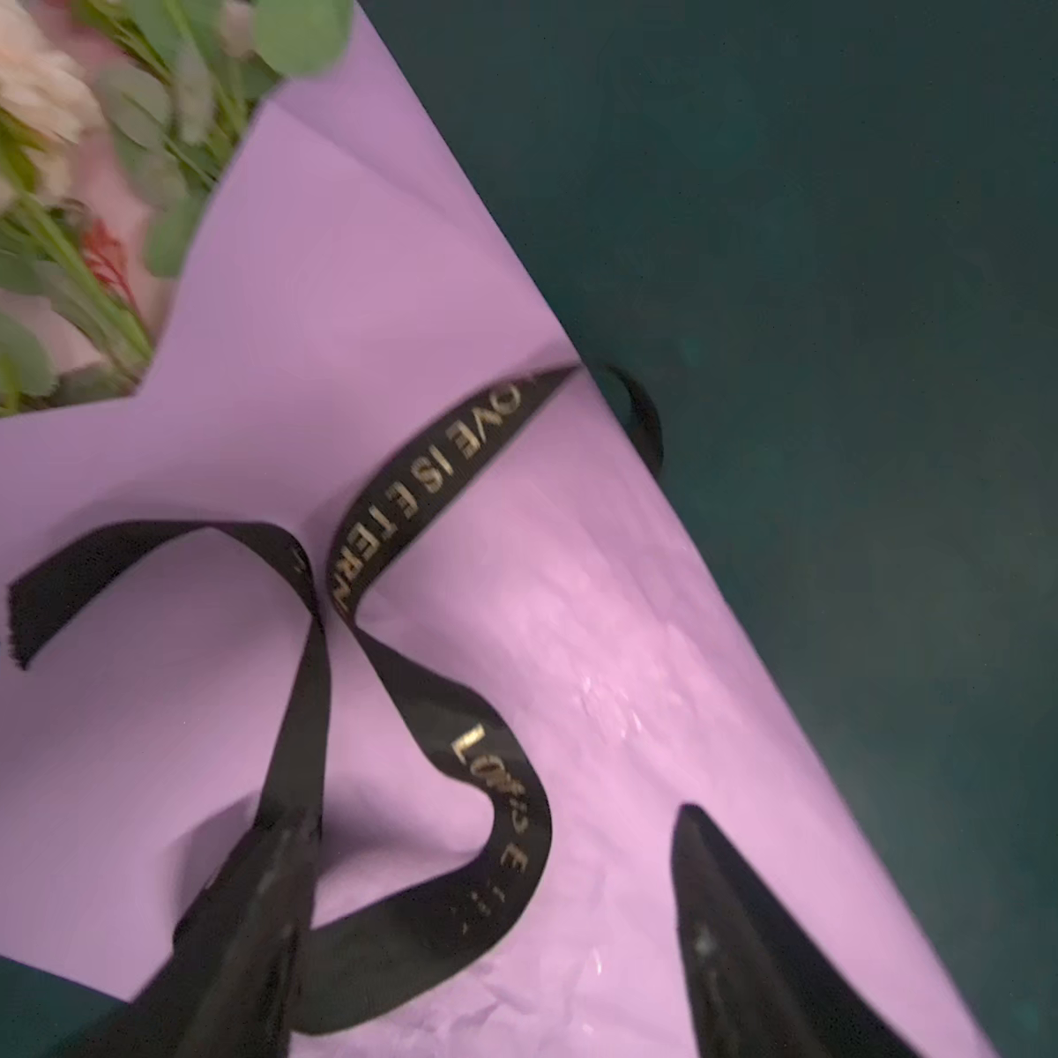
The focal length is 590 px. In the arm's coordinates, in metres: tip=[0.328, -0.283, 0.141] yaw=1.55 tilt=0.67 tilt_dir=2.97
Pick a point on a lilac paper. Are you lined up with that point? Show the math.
Lilac paper: at (357, 306)
Spot straight below the gripper: (453, 749)
Offset right in the image ≈ -0.035 m
Offset up in the image ≈ 0.138 m
Image right, in the arm's axes = (cos(yaw), sin(yaw)) = (cos(1.55), sin(1.55)) = (0.021, 1.000)
Image up, in the arm's axes = (-sin(yaw), cos(yaw)) = (-1.000, 0.021)
Move = offset right · image right + offset up · image up = -0.035 · (0.021, 1.000) + 0.138 · (-1.000, 0.021) = (-0.139, -0.032) m
New position = tip + move = (0.328, -0.283) + (-0.139, -0.032) = (0.189, -0.315) m
Distance to move = √((-0.139)² + (-0.032)²) = 0.143 m
Lined up (within 0.02 m)? 0.143 ≥ 0.02, so no
